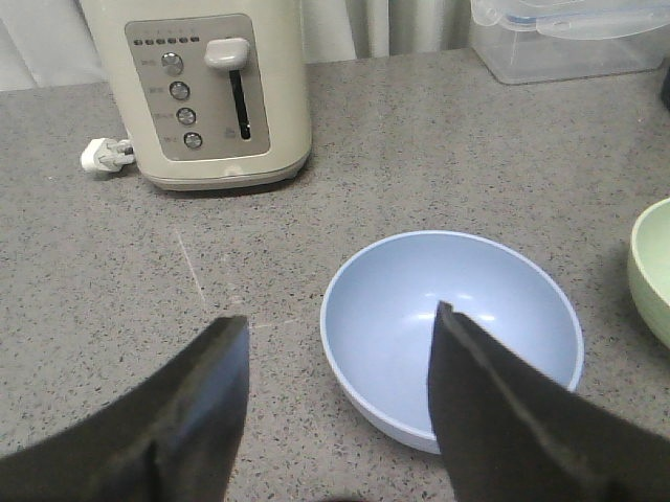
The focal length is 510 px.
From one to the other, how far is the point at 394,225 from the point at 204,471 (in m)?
0.331

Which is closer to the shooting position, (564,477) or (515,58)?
(564,477)

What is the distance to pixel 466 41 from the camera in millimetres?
651

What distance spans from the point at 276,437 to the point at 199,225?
194 millimetres

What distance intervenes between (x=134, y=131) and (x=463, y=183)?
0.271 metres

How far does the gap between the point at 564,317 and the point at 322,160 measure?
0.882ft

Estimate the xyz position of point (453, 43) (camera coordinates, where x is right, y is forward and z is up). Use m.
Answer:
(0.150, 0.655, 0.234)

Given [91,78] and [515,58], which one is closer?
[515,58]

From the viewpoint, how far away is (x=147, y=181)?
46.5cm

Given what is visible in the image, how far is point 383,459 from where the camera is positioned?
274mm

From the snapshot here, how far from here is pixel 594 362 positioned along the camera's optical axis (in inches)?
12.24

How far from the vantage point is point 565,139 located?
0.485 meters

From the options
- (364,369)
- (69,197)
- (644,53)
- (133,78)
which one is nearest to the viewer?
(364,369)

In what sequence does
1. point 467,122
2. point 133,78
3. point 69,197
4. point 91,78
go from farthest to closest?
1. point 91,78
2. point 467,122
3. point 69,197
4. point 133,78

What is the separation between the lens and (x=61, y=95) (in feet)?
1.960

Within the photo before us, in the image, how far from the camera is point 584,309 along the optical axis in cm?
34.0

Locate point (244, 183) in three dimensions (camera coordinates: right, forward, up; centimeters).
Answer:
(-7.6, 42.8, 3.7)

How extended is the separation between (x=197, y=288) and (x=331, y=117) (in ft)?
0.814

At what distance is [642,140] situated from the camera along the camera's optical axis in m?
0.478

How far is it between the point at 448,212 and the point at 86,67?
0.462 m

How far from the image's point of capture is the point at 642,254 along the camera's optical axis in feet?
1.073

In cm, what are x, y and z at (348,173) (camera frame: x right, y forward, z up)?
(1.1, 46.2, 4.9)

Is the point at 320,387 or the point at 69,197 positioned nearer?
the point at 320,387
